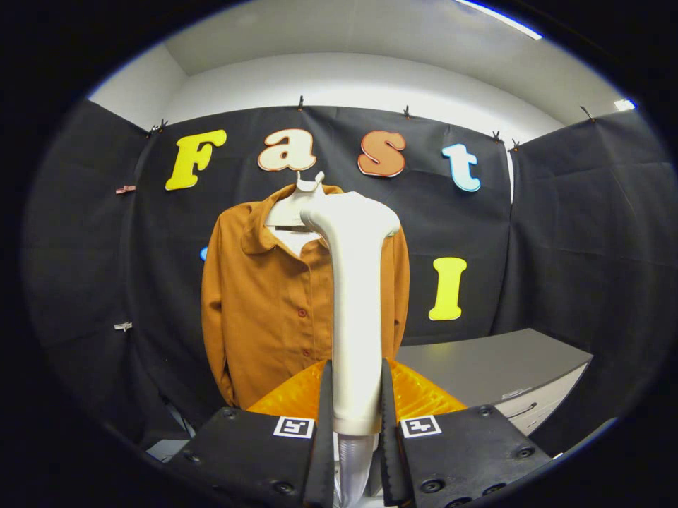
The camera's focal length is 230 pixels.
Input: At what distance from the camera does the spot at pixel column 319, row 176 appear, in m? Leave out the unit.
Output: 0.478
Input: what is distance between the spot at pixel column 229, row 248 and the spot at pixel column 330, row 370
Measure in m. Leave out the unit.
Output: 0.405
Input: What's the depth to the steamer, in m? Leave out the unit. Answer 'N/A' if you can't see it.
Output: 0.127
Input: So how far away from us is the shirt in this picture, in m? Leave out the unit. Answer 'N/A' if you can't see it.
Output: 0.429
